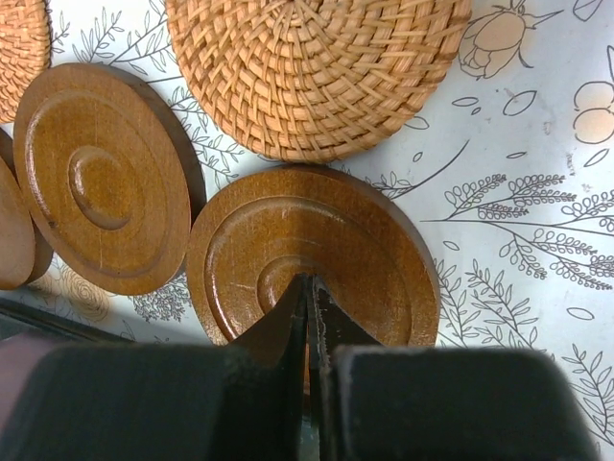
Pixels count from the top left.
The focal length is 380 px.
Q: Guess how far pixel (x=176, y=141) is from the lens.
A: 15.3 centimeters
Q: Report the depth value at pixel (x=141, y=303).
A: 20.6 centimeters
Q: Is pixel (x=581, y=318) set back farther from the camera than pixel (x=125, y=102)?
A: No
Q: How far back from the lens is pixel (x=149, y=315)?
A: 20.7 centimeters
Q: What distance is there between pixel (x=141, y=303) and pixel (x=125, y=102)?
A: 10.8 centimeters
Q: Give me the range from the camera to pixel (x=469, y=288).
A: 13.6 centimeters
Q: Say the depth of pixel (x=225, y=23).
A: 13.2 centimeters
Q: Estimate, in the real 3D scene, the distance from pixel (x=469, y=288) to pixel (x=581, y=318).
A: 3.6 centimeters
